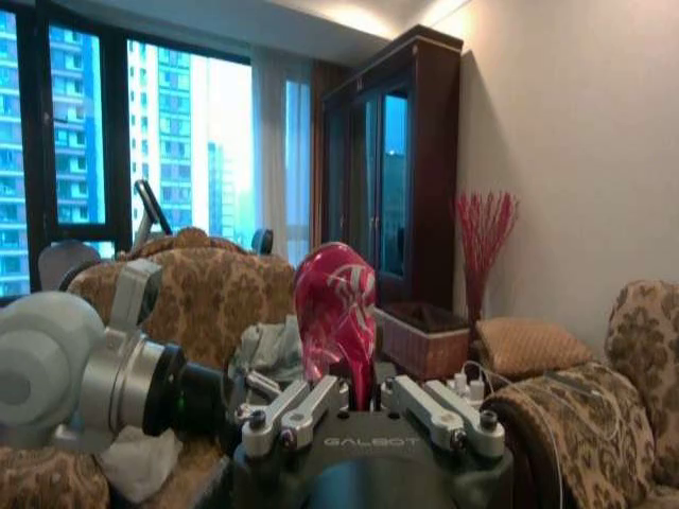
How far off is the surface at (102,45) from whoever took this picture? 3.02 meters
From the camera's viewpoint, is the surface at (379,80) closer in than the surface at (536,247)? Return a boolean. False
Now find how far the surface at (580,122) is from the surface at (379,80). 1.42 meters
How far from the camera would you say the surface at (570,273) is? 1.85 meters
What is the depth value of the surface at (298,30)? 2.96 meters
Estimate the distance from the camera to the surface at (554,129). 1.92 meters
